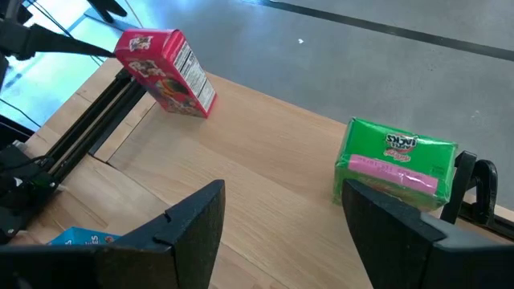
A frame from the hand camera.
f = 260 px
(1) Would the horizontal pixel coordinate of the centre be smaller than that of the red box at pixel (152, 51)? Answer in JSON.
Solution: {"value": "no"}
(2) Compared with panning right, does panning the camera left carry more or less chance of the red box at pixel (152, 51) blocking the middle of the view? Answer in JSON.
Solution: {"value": "more"}
